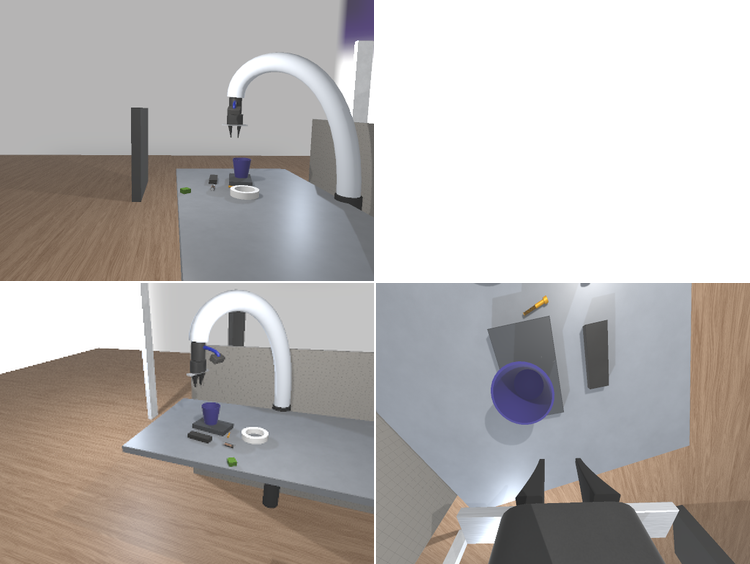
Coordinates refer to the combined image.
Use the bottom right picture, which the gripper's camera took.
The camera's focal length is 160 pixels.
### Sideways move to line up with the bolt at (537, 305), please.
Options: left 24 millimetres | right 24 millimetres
left 24 millimetres

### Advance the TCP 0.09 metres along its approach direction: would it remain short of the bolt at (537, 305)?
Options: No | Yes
Yes

